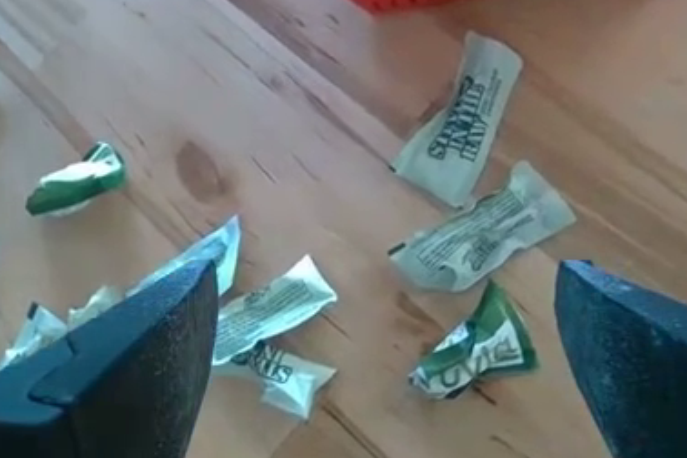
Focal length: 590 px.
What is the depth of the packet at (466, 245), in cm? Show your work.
Actual span: about 6.0 cm
Opposite edges: (413, 282), (552, 188)
Span in pixels = sqrt((552 - 413)^2 + (282 - 188)^2) = 168 px
Depth = focal length * actual span / span in pixels = 590 * 6.0 / 168 = 21.1 cm
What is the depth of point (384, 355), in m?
0.218
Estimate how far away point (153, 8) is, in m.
0.277
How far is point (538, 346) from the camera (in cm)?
20.5
